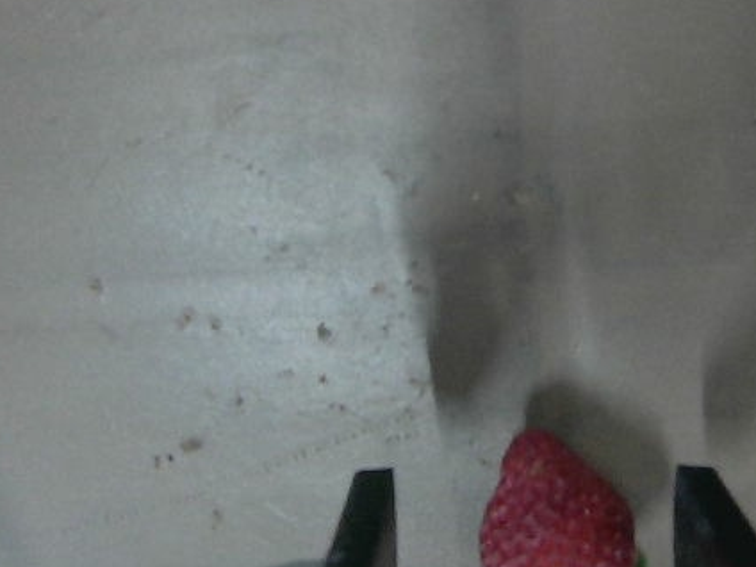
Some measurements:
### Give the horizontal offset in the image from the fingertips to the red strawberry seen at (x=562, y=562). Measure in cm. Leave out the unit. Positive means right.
+0.4

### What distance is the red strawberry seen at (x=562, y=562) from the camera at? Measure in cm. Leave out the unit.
14.6

